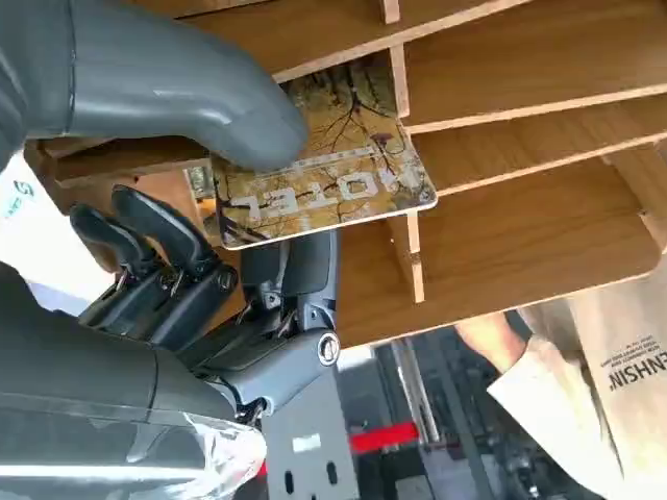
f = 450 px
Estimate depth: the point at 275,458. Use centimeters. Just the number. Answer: 109.0
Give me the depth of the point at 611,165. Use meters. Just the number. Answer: 0.237
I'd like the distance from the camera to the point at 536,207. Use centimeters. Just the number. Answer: 23.3
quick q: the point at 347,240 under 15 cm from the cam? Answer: Nope.
